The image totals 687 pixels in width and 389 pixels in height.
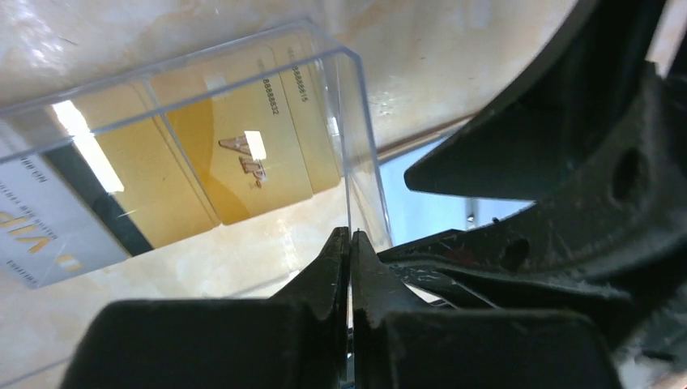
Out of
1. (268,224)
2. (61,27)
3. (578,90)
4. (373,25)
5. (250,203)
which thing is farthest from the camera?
(268,224)

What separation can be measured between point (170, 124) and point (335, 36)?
0.091m

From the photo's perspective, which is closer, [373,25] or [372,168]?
[373,25]

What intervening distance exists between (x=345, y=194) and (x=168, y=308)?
198 mm

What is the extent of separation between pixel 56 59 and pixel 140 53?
32 millimetres

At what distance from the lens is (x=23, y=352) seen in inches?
8.77

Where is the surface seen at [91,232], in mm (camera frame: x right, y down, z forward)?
(-134, 20, 180)

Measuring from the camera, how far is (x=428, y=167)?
0.157 m

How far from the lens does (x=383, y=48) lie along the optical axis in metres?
0.185

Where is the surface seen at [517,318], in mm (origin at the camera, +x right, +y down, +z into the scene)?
(16, 11, 32)

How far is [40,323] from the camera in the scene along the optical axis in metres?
0.214

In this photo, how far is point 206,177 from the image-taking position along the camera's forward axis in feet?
0.600

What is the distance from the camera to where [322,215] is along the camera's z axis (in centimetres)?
23.5

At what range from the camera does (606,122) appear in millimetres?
112

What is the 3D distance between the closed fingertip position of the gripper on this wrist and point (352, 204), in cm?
8.9

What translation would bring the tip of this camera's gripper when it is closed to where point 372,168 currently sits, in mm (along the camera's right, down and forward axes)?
(14, -35, 64)

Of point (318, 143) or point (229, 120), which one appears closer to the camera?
point (229, 120)

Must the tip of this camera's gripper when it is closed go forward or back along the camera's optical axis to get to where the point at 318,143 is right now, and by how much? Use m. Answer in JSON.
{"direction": "forward", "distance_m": 0.051}

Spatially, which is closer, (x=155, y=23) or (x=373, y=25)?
(x=155, y=23)

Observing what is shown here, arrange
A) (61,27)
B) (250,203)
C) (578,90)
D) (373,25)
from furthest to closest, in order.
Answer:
(250,203)
(373,25)
(61,27)
(578,90)

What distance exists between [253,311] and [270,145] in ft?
0.530

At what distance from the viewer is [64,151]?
0.521ft

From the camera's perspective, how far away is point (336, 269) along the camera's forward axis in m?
0.097

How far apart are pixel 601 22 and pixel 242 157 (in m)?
0.155

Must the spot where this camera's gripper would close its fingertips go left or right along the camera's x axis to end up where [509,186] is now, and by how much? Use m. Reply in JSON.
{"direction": "right", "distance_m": 0.068}

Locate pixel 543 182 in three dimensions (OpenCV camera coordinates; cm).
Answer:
(7.8, -0.5, 14.0)

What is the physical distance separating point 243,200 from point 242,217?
0.038ft
